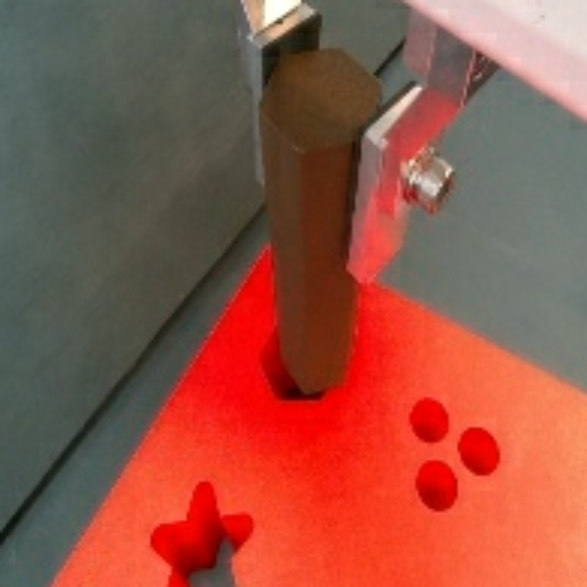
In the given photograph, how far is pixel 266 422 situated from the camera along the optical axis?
0.192 metres

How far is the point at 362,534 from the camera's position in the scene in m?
0.169

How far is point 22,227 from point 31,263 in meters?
0.014

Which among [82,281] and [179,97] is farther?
[179,97]

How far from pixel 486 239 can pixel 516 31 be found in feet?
0.792

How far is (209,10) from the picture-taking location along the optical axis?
0.296m

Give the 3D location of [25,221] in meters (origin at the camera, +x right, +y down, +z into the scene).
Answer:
(-0.135, -0.027, 0.237)

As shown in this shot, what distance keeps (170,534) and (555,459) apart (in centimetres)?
14.8

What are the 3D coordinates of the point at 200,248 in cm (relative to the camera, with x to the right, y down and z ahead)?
(-5.7, -2.0, 28.7)

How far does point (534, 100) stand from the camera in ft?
1.159

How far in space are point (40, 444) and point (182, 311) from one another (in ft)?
0.302

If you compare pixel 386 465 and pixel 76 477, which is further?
pixel 76 477

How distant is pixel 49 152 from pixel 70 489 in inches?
5.15

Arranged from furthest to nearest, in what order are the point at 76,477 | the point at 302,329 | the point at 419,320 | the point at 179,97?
the point at 179,97, the point at 76,477, the point at 419,320, the point at 302,329

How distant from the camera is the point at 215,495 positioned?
0.189m

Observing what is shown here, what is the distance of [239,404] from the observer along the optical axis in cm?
19.7

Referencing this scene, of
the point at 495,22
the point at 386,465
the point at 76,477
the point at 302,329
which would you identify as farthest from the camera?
the point at 76,477

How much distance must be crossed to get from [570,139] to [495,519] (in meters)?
0.249

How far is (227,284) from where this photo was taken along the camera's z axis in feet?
0.959

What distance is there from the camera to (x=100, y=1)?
261 millimetres

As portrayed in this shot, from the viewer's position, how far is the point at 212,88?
29.5 cm

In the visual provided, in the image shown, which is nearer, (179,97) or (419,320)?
(419,320)

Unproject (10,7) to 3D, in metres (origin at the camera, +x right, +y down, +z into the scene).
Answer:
(-0.143, -0.108, 0.238)
